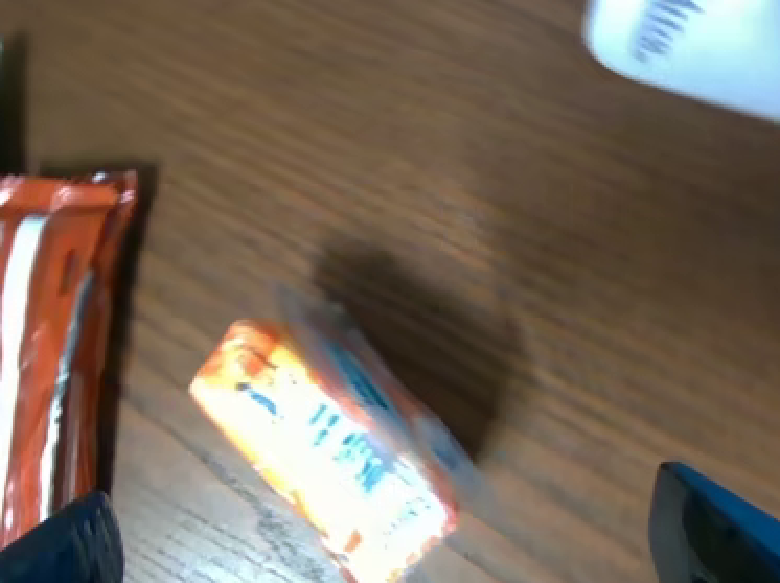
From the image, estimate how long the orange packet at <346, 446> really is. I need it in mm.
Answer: 71
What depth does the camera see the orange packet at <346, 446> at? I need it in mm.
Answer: 159
